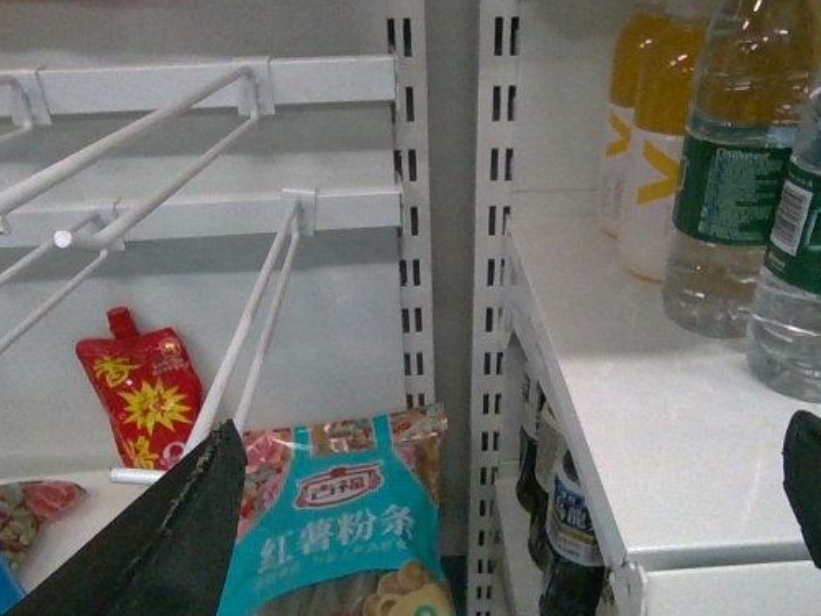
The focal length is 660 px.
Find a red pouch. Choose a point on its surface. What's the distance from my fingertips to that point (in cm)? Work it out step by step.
Where the fingertips would meet: pixel (508, 453), depth ≈ 10.0 cm
Red pouch: pixel (141, 390), depth ≈ 58.0 cm
Ahead = object depth - fingertip depth = 58.0 - 10.0 = 48.0 cm
Right of the fingertips ≈ -28.2 cm
Down from the fingertips ≈ 5.4 cm
Total distance = sqrt(ahead^2 + right^2 + down^2) = sqrt(48.0^2 + (-28.2)^2 + 5.4^2) = 55.9 cm
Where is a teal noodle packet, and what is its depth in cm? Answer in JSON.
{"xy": [346, 554], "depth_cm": 49.2}
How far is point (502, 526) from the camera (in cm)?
64.8
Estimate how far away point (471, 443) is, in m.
0.683
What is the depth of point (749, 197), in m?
0.338
